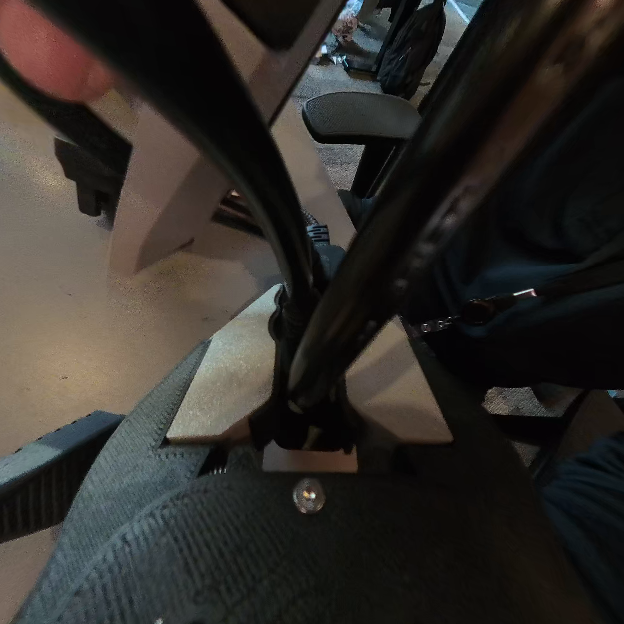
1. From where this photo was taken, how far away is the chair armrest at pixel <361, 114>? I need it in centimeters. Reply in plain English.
Looking through the camera, the chair armrest at pixel <361, 114> is about 38.6 centimeters away.
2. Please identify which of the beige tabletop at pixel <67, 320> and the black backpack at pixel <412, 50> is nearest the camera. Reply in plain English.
The nearer to the camera, of the beige tabletop at pixel <67, 320> and the black backpack at pixel <412, 50>, is the beige tabletop.
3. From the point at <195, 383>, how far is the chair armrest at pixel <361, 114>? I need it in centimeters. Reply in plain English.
The Euclidean distance from the point at <195, 383> to the chair armrest at pixel <361, 114> measures 45.2 centimeters.
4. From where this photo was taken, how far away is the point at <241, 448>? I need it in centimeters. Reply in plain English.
From where the picture was taken, the point at <241, 448> is about 6.1 centimeters away.
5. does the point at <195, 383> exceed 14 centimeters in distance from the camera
no
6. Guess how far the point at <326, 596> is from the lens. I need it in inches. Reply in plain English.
The depth of the point at <326, 596> is 1.5 inches.
